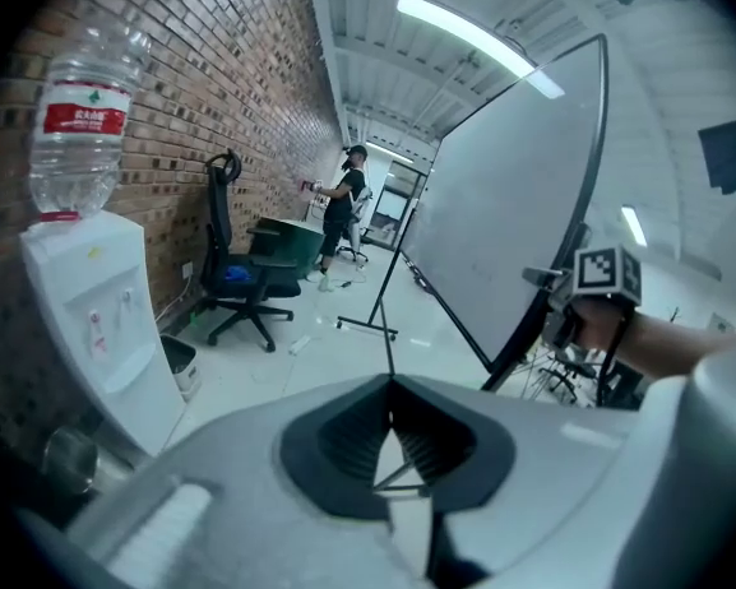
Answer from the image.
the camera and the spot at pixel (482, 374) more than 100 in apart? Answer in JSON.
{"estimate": false}

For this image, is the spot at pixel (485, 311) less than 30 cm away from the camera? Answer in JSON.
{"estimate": false}

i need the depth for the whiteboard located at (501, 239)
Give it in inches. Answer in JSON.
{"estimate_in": 15.0}

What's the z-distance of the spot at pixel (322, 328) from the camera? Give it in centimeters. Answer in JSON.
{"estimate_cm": 151.6}

